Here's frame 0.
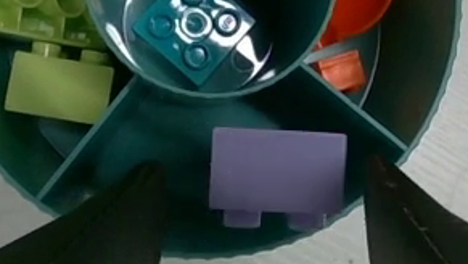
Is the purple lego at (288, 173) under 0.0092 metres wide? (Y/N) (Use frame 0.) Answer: N
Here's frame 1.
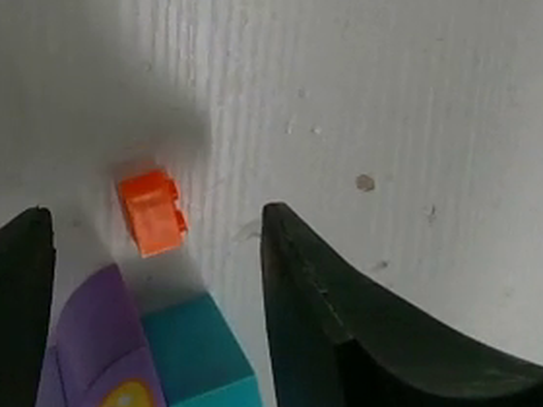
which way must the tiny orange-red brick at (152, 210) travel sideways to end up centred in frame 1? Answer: right
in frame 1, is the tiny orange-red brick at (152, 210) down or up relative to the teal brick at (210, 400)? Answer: up
